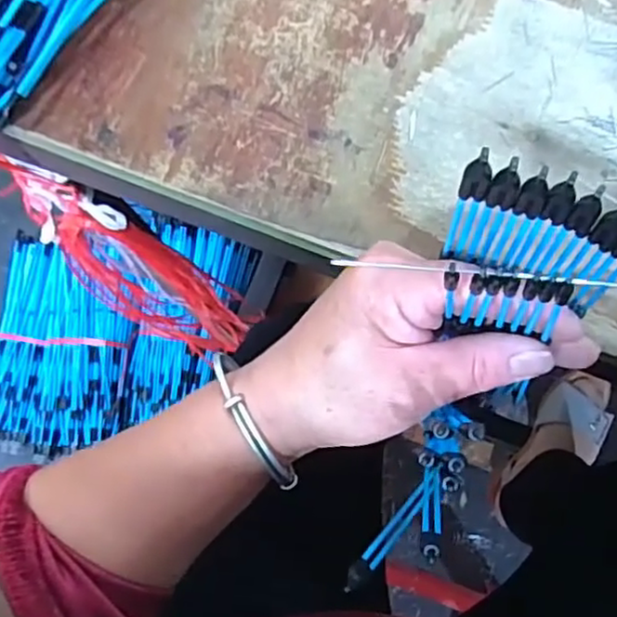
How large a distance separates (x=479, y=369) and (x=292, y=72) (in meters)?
0.196

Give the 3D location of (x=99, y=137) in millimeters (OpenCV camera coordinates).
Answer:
(-96, -77, 357)

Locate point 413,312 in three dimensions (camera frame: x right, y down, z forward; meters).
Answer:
(0.037, 0.003, 0.226)

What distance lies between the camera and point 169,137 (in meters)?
0.354

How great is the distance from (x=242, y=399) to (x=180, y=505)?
0.047 metres

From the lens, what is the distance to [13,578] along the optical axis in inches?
9.86

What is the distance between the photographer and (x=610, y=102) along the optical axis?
0.337 meters

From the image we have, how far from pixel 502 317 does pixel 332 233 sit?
12.4cm

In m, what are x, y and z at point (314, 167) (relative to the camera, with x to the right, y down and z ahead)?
(0.006, -0.065, 0.342)

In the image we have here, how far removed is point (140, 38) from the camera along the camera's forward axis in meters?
0.370

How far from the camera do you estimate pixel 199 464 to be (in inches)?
9.89

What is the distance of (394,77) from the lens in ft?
1.149

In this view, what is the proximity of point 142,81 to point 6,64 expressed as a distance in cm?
5.8

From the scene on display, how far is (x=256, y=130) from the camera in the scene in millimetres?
350

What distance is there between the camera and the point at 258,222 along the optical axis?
1.113 feet

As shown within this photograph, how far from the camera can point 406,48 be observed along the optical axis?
354mm
